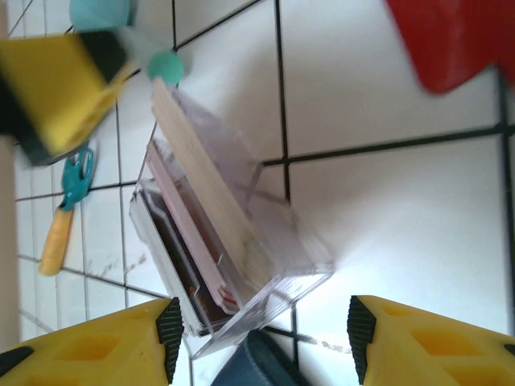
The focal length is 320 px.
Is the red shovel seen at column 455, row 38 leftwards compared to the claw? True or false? False.
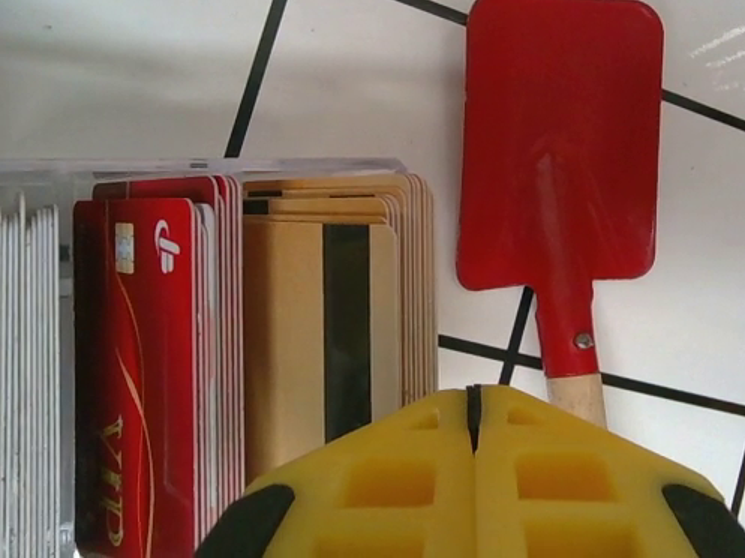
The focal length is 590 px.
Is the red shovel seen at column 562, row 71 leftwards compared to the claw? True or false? False.
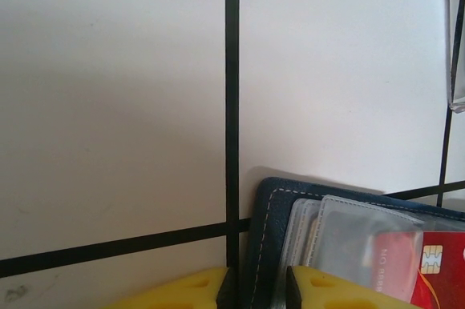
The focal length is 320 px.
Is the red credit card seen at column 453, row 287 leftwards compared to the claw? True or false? False.
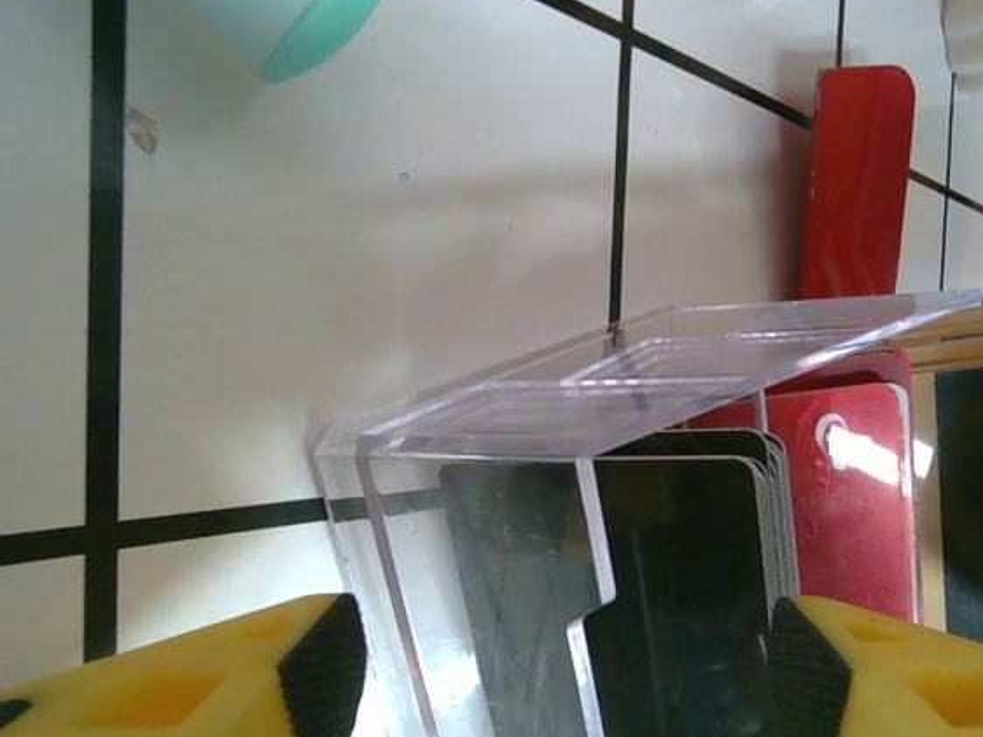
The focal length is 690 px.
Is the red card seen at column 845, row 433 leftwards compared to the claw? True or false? False.
